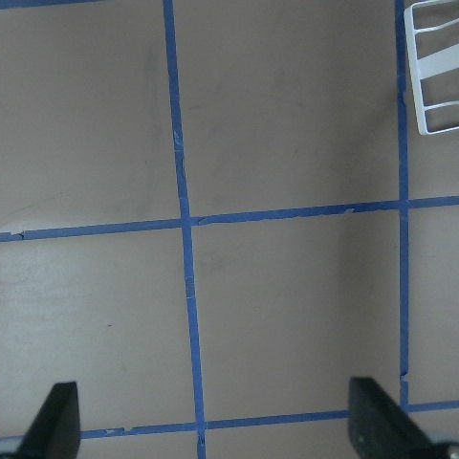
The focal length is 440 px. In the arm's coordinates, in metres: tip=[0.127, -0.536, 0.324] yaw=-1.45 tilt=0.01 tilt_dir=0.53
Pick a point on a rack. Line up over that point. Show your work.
Rack: pixel (445, 67)
Going straight down, the gripper lands at: (191, 257)
Error right in the image ≈ 0.237 m
Error up in the image ≈ 0.183 m
Image right, in the arm's axes = (cos(yaw), sin(yaw)) = (cos(-1.45), sin(-1.45)) = (0.121, -0.993)
Image up, in the arm's axes = (-sin(yaw), cos(yaw)) = (0.993, 0.121)
Move = error right · image right + error up · image up = 0.237 · (0.121, -0.993) + 0.183 · (0.993, 0.121) = (0.210, -0.213) m
Goal = tip + move = (0.127, -0.536) + (0.210, -0.213) = (0.337, -0.749) m
Distance to move = √(0.210² + (-0.213)²) = 0.299 m
Lined up before moving (within 0.02 m)? 0.299 ≥ 0.02, so no
